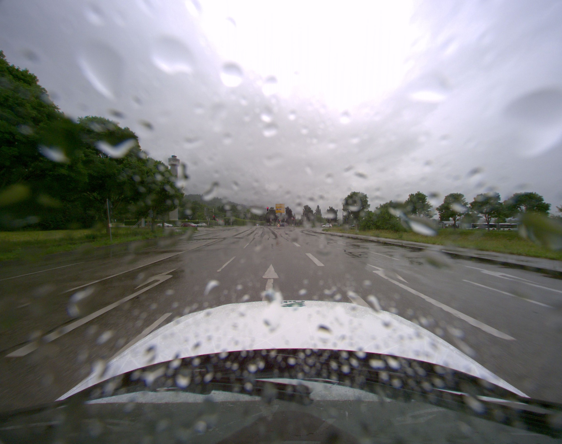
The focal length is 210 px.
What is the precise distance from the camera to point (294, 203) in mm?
59989

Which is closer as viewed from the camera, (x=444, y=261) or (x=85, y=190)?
(x=444, y=261)

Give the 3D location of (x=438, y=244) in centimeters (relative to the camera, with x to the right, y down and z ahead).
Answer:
(958, 148, 1316)

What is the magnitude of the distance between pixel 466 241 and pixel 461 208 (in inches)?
1963

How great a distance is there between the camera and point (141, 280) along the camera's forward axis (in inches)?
229

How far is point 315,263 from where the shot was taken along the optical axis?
25.1 feet

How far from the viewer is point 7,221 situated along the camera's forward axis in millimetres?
35995

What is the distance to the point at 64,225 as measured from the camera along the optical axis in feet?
154

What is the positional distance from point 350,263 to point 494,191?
221ft

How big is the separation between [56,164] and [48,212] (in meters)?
46.3

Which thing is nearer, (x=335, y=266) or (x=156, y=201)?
(x=335, y=266)

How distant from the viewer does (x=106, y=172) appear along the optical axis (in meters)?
18.6

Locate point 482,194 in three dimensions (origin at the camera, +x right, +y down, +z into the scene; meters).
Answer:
(51.10, -6.61, 54.44)

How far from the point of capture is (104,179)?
18.8 metres

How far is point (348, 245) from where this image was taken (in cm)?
1379

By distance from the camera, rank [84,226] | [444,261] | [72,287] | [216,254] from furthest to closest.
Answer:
1. [84,226]
2. [216,254]
3. [444,261]
4. [72,287]

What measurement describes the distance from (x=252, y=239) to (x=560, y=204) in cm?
4045

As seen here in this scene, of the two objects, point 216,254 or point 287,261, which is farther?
point 216,254

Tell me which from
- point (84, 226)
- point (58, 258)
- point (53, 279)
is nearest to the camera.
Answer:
point (53, 279)

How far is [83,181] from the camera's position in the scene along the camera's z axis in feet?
55.2

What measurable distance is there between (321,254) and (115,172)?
2016cm

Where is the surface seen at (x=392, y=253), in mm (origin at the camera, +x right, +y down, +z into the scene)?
(5215, 1577, 10224)

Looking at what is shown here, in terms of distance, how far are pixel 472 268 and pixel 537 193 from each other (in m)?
72.5
